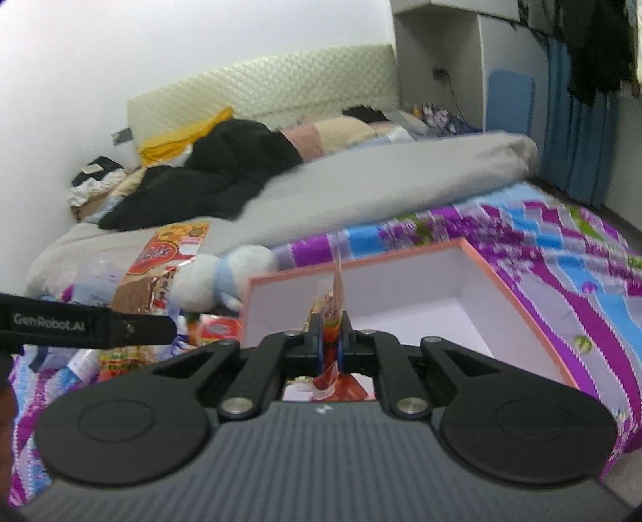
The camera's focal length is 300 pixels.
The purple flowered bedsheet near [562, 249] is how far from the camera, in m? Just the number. 0.490
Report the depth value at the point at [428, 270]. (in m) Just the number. 0.452
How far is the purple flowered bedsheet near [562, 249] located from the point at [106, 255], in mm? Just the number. 1117
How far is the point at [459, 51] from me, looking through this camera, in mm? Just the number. 1537
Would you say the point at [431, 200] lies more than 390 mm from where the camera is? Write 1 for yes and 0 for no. 1
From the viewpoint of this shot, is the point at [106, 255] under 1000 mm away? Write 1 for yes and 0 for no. 1
